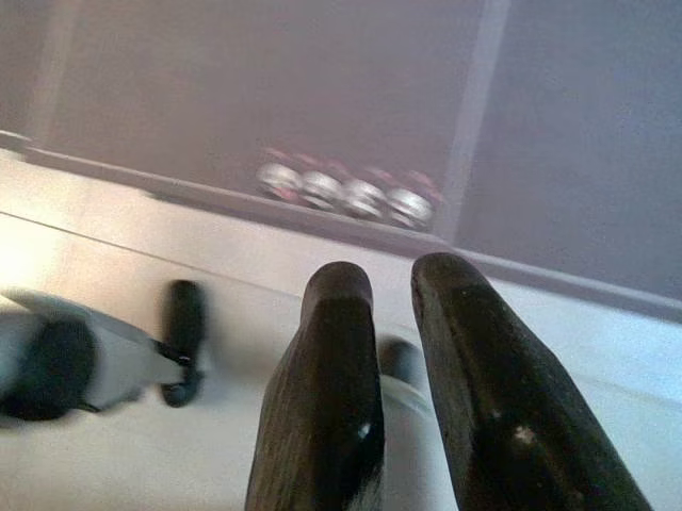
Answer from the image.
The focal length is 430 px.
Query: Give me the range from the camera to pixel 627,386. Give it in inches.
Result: Pixel 627,386 sits about 22 inches away.
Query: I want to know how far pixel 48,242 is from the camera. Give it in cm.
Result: The depth is 74 centimeters.
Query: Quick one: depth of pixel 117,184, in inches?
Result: The depth is 28 inches.
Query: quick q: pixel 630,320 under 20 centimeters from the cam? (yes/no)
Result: No.
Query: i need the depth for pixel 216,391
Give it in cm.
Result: Maybe 67 centimeters.
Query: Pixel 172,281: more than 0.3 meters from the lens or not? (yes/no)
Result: Yes.
